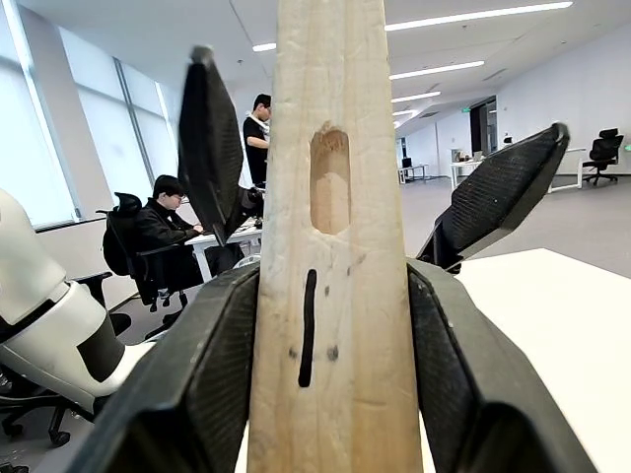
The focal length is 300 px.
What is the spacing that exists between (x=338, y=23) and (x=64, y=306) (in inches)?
11.54

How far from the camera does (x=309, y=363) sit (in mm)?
73

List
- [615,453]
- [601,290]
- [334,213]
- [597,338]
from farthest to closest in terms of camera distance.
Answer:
[601,290]
[597,338]
[615,453]
[334,213]

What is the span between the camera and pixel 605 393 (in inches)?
12.14

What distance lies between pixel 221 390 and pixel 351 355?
30 millimetres

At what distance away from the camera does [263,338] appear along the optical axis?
76mm

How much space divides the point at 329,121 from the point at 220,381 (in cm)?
7.6

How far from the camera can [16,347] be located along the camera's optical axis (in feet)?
0.754

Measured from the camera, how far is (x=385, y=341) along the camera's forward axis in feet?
0.242

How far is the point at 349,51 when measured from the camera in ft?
0.319

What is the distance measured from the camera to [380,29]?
0.103 metres

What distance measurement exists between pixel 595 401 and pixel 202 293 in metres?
0.409

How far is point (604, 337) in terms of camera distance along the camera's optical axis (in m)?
0.393

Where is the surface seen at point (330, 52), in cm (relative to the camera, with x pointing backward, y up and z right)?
(-9.8, 6.5, 0.1)

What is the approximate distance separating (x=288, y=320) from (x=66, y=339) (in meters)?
0.275

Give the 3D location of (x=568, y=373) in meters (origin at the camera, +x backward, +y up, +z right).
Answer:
(-0.349, -0.144, 0.280)

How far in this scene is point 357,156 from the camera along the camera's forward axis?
87 millimetres

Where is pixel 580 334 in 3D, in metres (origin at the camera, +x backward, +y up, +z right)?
(-0.410, -0.115, 0.346)

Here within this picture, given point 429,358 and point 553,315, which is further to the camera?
point 553,315

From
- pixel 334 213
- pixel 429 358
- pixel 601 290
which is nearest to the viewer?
pixel 429 358

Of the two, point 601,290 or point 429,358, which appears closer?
point 429,358

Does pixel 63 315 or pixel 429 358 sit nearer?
pixel 429 358

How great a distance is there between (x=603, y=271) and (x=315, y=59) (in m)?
0.717
